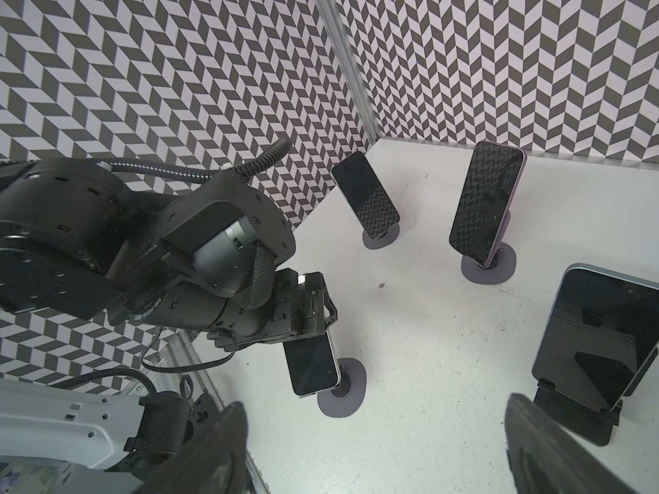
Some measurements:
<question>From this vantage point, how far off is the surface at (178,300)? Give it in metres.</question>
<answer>About 0.219 metres from the camera.</answer>
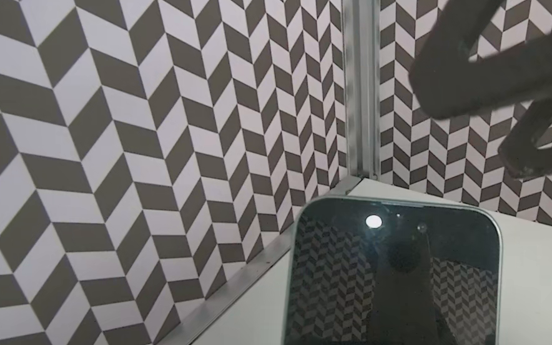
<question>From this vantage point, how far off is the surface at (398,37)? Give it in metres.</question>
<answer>About 0.488 metres from the camera.</answer>
